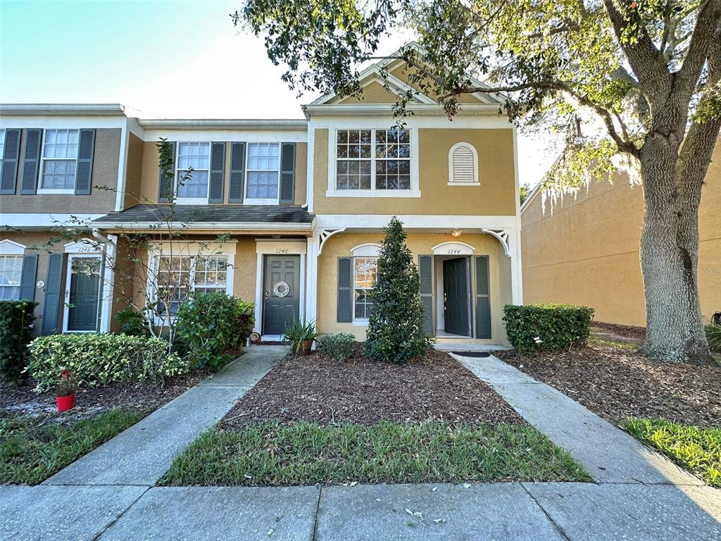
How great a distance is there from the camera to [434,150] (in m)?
7.64

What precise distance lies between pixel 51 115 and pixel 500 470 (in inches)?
471

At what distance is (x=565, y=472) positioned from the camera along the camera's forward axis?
8.52ft

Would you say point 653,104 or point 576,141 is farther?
point 576,141

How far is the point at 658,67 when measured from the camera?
18.9 feet

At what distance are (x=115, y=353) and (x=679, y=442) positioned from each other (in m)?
6.98

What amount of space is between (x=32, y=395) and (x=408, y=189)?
7.63 meters

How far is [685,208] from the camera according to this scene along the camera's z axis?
235 inches

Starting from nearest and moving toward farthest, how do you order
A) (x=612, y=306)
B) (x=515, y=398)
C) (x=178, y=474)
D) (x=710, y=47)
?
(x=178, y=474)
(x=515, y=398)
(x=710, y=47)
(x=612, y=306)

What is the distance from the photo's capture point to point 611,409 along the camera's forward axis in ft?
12.8

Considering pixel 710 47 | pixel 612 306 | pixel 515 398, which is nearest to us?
pixel 515 398

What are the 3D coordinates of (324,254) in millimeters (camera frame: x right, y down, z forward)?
(-918, -409, 8031)

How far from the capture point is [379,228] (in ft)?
25.1

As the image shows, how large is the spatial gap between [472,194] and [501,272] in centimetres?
214

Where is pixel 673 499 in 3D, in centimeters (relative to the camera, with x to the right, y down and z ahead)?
(232, 170, 230)

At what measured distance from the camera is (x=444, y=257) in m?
8.95

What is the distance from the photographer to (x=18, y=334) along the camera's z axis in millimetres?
4762

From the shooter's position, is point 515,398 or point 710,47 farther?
point 710,47

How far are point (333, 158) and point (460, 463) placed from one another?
684cm

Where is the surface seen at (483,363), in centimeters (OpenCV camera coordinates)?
(234, 178, 593)

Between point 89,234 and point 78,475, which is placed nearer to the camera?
point 78,475

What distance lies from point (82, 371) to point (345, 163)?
6.40 metres

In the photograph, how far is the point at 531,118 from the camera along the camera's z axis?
792 centimetres
